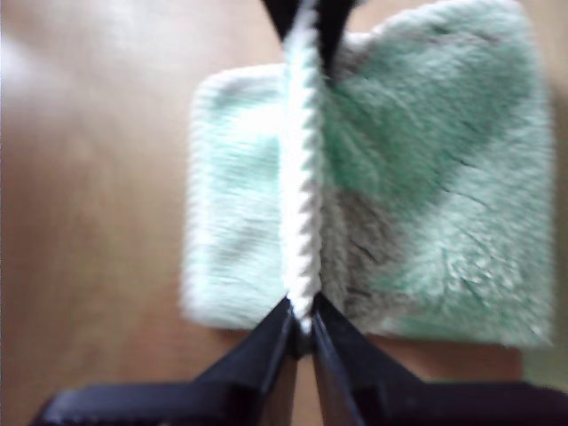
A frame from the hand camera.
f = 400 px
true distance the ribbed hem at pixel (300, 177) to the spot at (26, 35) (centimeters) ... 25.7
the ribbed hem at pixel (300, 177) vs the spot at (192, 171) farther ... spot at (192, 171)
measured depth of the spot at (213, 251) (centimeters) ... 20.7
lens-to-spot at (474, 137) distance (centimeters) ... 16.9
